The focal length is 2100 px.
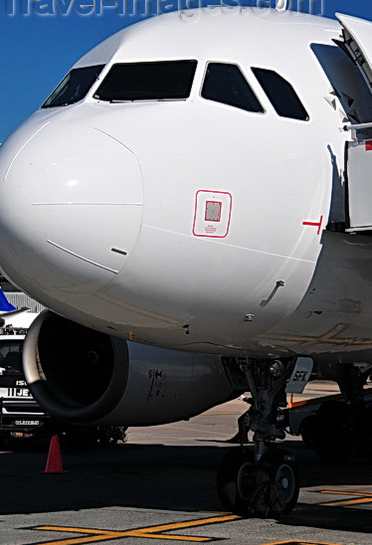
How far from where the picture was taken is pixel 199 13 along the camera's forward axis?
63.5 feet

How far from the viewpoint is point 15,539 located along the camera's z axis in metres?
17.7

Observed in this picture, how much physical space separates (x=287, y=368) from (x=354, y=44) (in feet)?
11.5

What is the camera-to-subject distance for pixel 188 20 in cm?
1907

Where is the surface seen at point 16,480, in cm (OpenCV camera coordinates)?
(-223, 274, 2767)

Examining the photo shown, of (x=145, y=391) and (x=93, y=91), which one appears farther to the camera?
(x=145, y=391)

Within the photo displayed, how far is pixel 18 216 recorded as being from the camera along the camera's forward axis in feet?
50.8

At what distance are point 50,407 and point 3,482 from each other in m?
3.01

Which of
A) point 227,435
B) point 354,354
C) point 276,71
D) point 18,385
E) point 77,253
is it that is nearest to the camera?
point 77,253

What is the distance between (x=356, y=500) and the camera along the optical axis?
23494 mm

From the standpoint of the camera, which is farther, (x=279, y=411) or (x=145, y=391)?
(x=145, y=391)

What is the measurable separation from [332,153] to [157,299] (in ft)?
8.51

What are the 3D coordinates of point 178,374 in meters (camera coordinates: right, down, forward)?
(-0.09, 1.23, 25.30)

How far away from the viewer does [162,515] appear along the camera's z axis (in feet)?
67.3

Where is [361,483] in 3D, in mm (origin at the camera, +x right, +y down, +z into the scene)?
(2282, 2747, 27357)

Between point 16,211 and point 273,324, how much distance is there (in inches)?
136

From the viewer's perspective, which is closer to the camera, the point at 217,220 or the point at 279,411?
the point at 217,220

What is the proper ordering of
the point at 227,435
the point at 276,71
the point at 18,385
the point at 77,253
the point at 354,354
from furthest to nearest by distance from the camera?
1. the point at 227,435
2. the point at 18,385
3. the point at 354,354
4. the point at 276,71
5. the point at 77,253

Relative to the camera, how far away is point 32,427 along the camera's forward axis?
3725 cm

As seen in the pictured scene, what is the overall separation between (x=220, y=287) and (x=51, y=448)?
1356cm

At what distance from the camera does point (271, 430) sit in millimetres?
20039

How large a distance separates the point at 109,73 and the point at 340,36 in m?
3.11

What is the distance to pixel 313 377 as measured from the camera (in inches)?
1183
